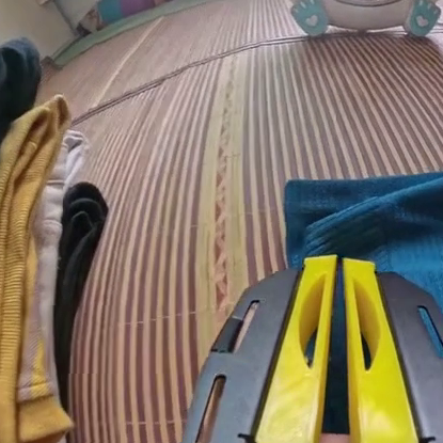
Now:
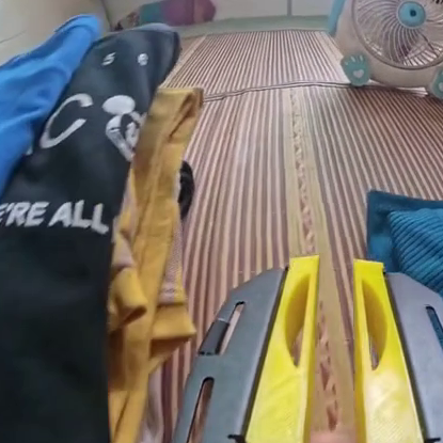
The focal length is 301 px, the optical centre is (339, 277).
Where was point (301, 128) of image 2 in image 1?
[233, 103]
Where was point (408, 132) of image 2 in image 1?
[375, 83]
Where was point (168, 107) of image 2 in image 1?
[12, 142]
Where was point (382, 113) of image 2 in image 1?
[343, 64]
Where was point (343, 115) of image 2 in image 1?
[292, 77]
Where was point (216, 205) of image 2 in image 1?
[124, 222]
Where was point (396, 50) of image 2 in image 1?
out of view
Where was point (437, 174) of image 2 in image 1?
[412, 135]
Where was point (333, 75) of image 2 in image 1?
[288, 29]
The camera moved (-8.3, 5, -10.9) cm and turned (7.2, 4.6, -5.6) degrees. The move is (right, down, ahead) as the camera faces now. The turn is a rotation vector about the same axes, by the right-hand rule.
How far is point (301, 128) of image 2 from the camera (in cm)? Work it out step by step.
In image 1: (233, 103)
Lens distortion: too large to triangulate
Depth ~ 47.6 cm
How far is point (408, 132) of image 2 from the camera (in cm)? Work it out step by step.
In image 1: (375, 83)
Lens distortion: too large to triangulate
Depth ~ 49.7 cm
